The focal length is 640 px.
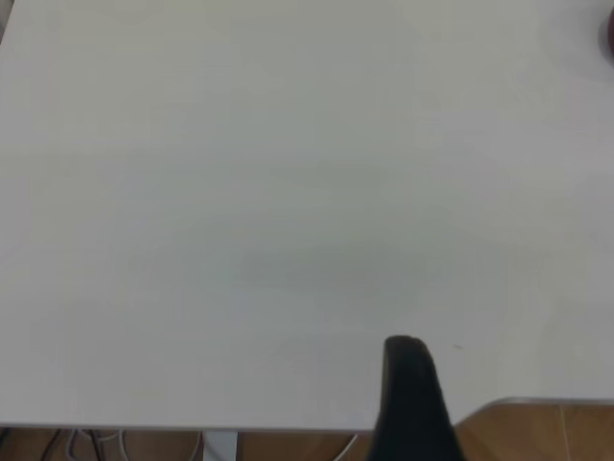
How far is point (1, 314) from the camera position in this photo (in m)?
0.495

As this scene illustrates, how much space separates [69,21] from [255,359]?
0.394 m

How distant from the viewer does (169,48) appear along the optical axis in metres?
0.613

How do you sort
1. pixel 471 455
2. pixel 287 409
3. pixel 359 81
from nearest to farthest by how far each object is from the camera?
pixel 287 409, pixel 359 81, pixel 471 455

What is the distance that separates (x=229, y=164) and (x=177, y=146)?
0.051 m

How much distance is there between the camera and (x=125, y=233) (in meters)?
0.523

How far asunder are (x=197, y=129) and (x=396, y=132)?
0.176m

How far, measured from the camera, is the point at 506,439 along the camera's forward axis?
1250 millimetres

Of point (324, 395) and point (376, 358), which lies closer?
point (376, 358)

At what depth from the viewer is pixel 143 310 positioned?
49.1 cm

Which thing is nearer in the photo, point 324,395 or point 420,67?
point 324,395

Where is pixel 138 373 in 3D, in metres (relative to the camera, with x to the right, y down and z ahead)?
(-0.124, 0.105, 0.469)

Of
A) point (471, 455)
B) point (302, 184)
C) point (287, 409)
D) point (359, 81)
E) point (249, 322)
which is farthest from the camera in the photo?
point (471, 455)

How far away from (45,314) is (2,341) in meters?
0.036

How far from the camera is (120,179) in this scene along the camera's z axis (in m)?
0.547

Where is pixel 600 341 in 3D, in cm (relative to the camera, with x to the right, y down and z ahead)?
(21.2, 8.0, 46.6)

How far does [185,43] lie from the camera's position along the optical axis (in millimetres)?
615

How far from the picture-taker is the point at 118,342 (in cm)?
48.1

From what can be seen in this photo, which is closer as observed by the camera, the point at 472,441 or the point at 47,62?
the point at 47,62

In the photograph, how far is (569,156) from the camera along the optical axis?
539 mm

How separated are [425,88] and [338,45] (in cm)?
9.4

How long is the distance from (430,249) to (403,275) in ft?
0.102

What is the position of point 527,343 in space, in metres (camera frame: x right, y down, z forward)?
(0.161, 0.082, 0.468)
